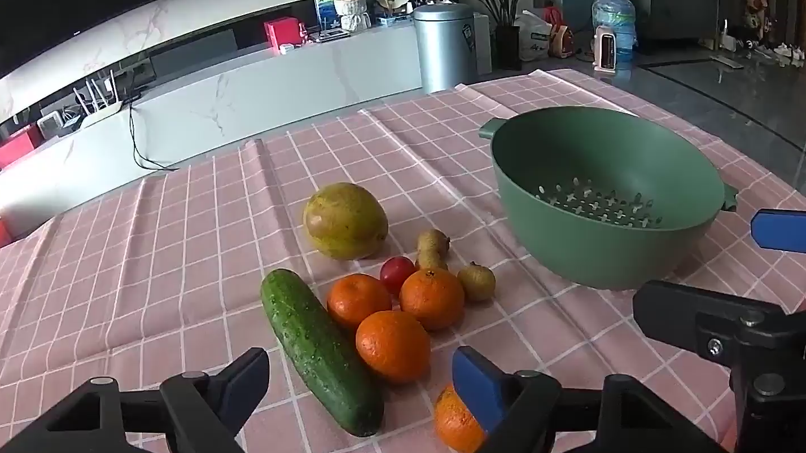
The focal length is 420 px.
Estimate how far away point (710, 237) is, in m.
0.29
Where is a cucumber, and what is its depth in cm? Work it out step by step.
Position in the image: (319, 350)
Opposite edges: (296, 371), (347, 335)
Size in pixels = sqrt((347 - 296)**2 + (371 - 335)**2) = 62 px
True size ~ 3.8 cm
Distance = focal length * true size / size in pixels = 420 * 3.8 / 62 = 25.7 cm
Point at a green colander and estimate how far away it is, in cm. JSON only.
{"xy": [555, 217], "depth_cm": 23.8}
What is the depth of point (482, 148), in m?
0.47
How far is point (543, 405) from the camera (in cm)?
8.1
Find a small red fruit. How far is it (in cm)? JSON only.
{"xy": [396, 273], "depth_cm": 30.3}
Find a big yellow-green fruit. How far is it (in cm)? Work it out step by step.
Position in the image: (343, 220)
Opposite edges: (303, 221), (388, 221)
Size in pixels = 388 - 303 = 85 px
True size ~ 6.6 cm
Distance = focal length * true size / size in pixels = 420 * 6.6 / 85 = 32.6 cm
